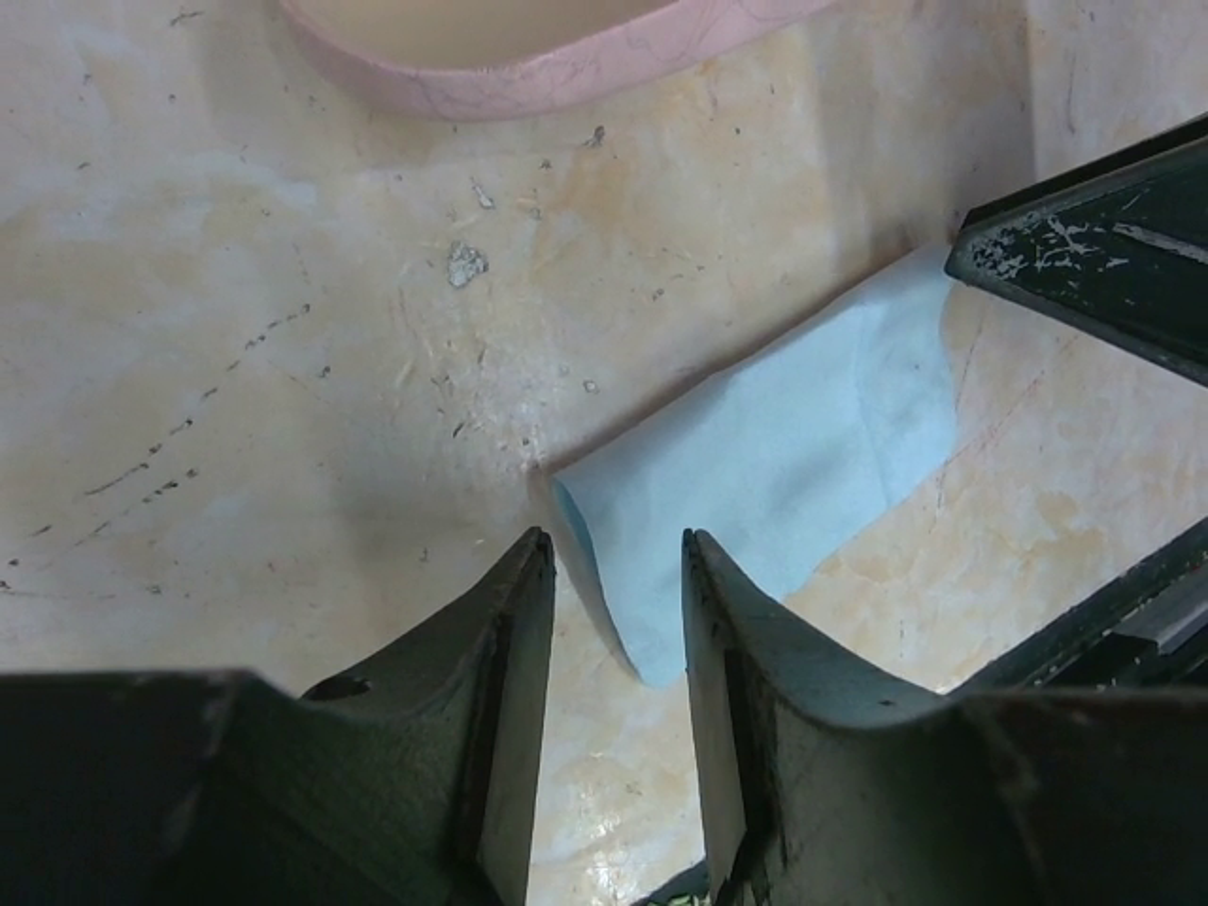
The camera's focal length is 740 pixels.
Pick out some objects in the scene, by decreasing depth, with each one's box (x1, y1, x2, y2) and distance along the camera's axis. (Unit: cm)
- light blue cloth: [555, 247, 957, 687], 20.2 cm
- pink bowl: [281, 0, 832, 121], 9.9 cm

